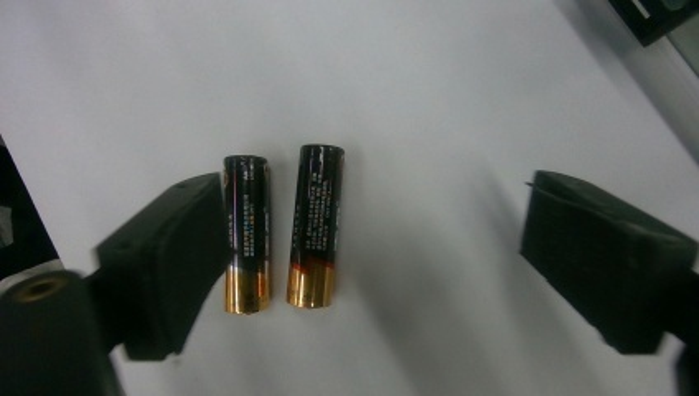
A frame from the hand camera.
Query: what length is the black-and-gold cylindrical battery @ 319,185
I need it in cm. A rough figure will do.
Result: 5 cm.
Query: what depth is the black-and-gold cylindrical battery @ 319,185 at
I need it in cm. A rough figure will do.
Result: 11 cm.
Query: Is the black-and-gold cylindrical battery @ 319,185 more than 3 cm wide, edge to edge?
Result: No.
